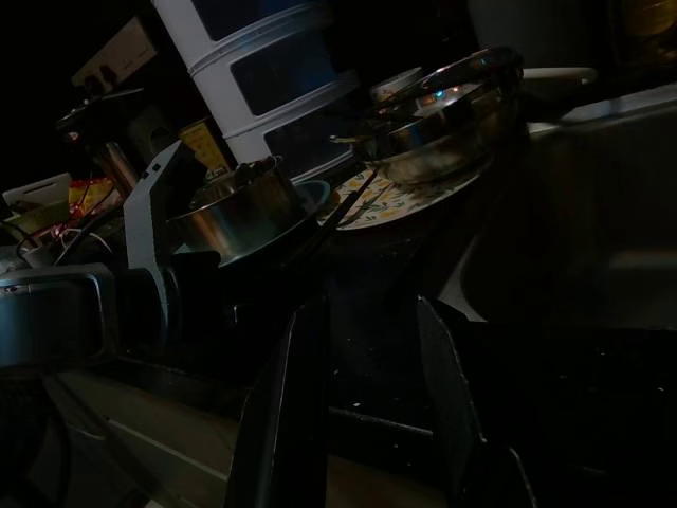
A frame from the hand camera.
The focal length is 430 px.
Are the camera and the point at 42,310 separated by more than 10 cm? Yes or no? Yes.
Is it more than 37 cm from the camera to the point at 295,68? Yes or no? Yes.
Estimate the camera's range to the point at 582,118. About 48.9 cm.
Tell which is farther away: the point at 384,88 or the point at 29,325. The point at 384,88.
